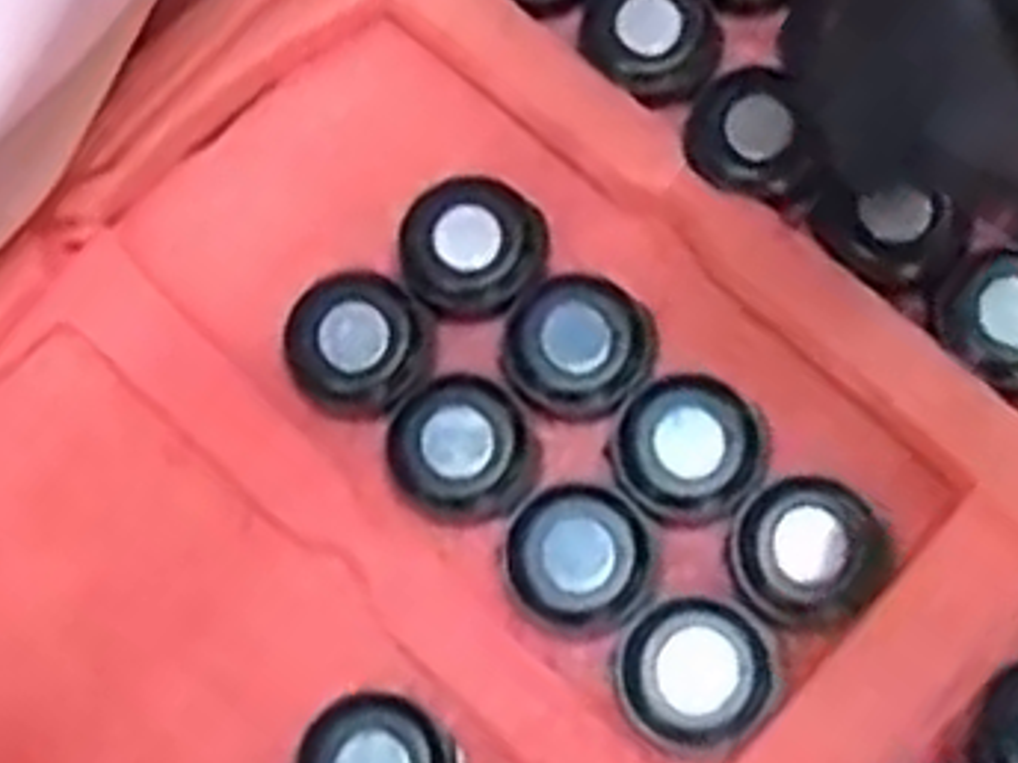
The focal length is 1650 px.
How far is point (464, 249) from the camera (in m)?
0.340
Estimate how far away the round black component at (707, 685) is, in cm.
31.4
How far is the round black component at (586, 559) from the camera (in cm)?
32.2
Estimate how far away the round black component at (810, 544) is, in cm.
32.0
